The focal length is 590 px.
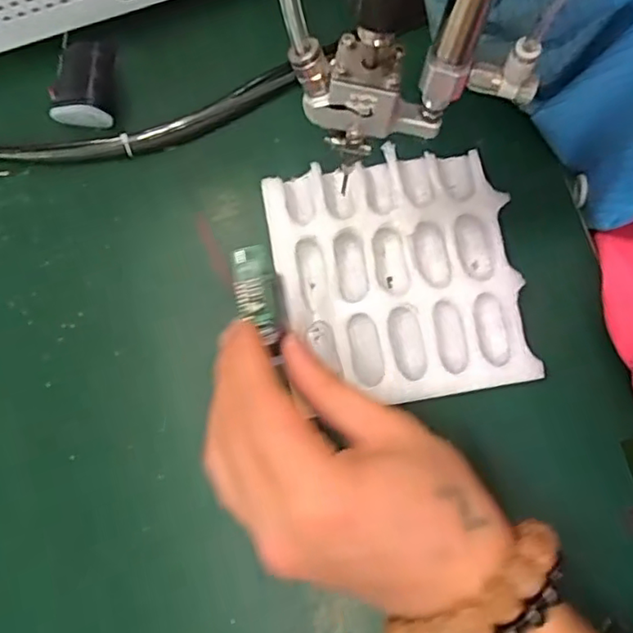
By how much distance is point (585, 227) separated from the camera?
349 mm

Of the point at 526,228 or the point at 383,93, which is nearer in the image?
the point at 383,93

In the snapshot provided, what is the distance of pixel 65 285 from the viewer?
1.086ft

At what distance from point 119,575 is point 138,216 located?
0.193 meters

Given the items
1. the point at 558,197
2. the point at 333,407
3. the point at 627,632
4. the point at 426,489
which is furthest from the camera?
the point at 558,197

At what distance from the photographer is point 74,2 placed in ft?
1.076

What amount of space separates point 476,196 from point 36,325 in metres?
0.253

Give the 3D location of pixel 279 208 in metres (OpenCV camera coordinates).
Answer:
(-0.020, -0.059, 0.322)

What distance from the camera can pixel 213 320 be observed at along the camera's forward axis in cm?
33.1

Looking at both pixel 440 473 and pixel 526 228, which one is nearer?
pixel 440 473

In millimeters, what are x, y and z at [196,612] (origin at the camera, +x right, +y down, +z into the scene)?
(-61, 150, 302)

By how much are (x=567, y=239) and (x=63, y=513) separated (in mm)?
319

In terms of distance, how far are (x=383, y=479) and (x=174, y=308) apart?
0.180 m

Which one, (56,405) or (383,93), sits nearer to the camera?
(383,93)

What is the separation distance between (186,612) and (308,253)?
197mm

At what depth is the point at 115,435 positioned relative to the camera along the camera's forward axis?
12.40 inches

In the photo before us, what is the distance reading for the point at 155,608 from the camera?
30.3cm

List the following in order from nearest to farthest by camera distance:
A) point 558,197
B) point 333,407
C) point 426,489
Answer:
point 426,489 < point 333,407 < point 558,197

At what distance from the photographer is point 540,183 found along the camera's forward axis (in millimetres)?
361

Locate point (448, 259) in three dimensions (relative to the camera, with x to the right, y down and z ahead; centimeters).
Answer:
(7.3, -3.2, 33.0)

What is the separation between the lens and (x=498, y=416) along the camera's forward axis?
34.6 cm

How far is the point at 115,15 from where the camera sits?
34.8cm

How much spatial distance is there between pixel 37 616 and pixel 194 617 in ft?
0.258
